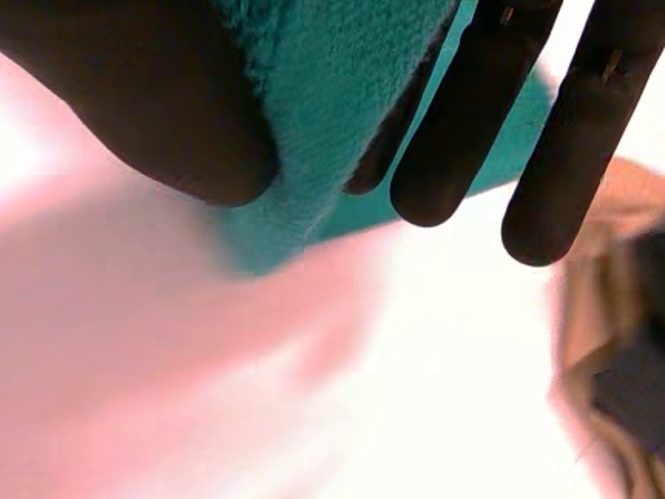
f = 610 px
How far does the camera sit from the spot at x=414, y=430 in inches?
9.4 inches
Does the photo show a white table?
yes
